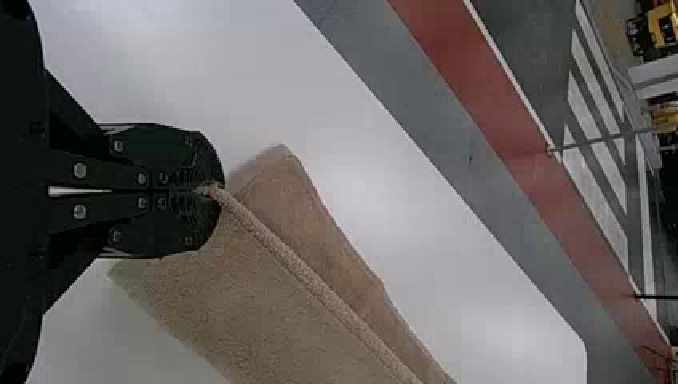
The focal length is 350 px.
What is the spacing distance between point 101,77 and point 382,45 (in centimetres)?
177.9

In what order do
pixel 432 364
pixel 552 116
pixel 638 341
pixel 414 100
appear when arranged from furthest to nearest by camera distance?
pixel 638 341, pixel 552 116, pixel 414 100, pixel 432 364

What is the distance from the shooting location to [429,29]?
2190 millimetres

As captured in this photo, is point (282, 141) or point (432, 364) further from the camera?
point (432, 364)

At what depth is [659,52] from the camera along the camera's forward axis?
6.917 metres

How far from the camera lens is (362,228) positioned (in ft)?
1.335

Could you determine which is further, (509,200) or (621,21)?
(621,21)

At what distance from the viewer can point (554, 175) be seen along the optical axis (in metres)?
3.206

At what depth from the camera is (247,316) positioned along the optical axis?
0.857 ft

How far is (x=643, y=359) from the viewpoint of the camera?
13.369ft

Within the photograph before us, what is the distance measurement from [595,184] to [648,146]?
4192 millimetres

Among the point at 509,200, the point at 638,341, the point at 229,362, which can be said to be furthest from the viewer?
the point at 638,341

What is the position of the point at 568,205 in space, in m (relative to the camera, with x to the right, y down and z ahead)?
(2.217, 0.145, 3.322)

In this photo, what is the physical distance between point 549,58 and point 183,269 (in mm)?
4462

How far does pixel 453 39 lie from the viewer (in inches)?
93.71

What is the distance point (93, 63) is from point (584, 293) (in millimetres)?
3998

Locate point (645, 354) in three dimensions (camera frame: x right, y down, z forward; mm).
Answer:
(3688, 1975, 4142)

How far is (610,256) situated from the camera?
3.950 metres

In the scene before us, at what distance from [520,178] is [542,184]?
45.3cm

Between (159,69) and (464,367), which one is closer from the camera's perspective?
(159,69)

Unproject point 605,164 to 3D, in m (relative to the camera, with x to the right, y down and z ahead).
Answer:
(3.526, -0.352, 4.543)

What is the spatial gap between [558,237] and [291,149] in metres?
3.352

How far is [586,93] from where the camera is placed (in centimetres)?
448.7
